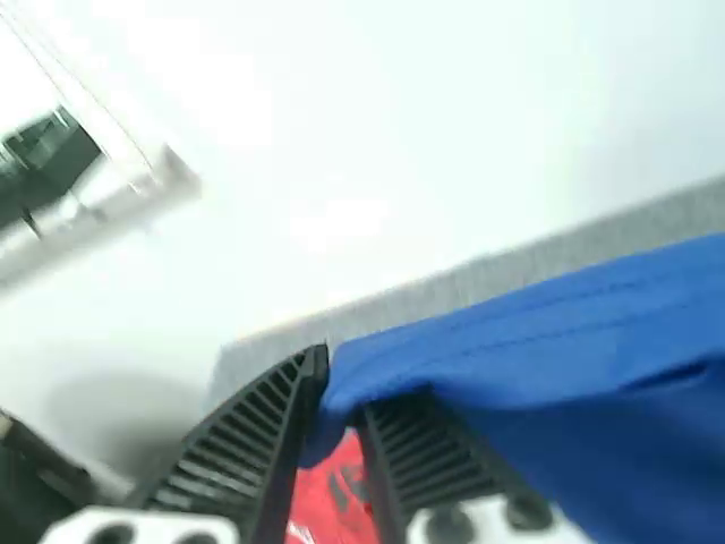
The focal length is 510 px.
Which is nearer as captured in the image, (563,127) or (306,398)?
(306,398)

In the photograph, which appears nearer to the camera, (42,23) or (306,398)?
(306,398)

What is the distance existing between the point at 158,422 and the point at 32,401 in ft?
0.802

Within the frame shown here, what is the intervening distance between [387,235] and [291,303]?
18.8cm

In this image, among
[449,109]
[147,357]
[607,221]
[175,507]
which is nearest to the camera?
[175,507]

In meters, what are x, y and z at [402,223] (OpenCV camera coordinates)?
(0.047, -0.055, 0.571)

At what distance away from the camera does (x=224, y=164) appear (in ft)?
1.795

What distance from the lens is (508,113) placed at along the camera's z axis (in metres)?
0.471

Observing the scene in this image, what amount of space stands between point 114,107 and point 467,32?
341 millimetres

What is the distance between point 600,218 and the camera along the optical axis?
0.529 meters

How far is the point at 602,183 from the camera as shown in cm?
50.6

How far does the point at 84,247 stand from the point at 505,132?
1.747ft

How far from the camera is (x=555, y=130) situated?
47.7 centimetres

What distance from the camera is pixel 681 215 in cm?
48.3

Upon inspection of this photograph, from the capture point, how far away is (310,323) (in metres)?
0.665

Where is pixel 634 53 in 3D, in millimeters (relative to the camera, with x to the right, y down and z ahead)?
(228, -183, 427)

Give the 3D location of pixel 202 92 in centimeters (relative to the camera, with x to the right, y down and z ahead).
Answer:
(-15.1, -17.2, 48.8)

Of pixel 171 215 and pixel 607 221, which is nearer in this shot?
pixel 607 221

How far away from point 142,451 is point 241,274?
699 millimetres

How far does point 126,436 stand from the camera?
1.082 m

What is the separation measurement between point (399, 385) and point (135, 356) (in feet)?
2.702

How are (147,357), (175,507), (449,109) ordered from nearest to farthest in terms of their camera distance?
(175,507), (449,109), (147,357)

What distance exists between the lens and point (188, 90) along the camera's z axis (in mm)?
487
